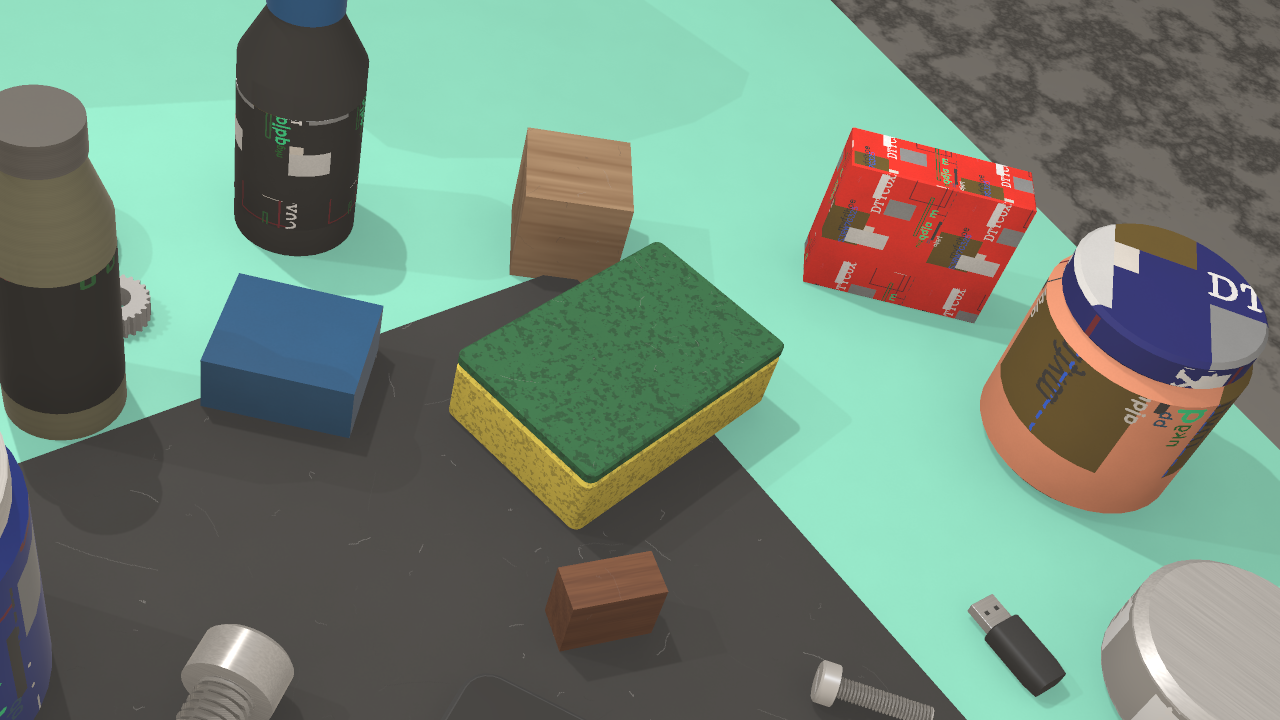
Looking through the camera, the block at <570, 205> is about 592 millimeters away.
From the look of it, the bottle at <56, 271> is 452 millimeters from the camera.
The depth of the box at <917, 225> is 627 millimeters.
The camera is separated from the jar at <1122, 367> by 544 millimeters.
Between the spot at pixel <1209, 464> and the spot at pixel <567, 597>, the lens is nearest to the spot at pixel <567, 597>.
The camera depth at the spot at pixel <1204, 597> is 534 millimeters.
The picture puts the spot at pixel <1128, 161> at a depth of 2359 millimeters.
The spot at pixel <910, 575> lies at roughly 555 millimeters from the camera.
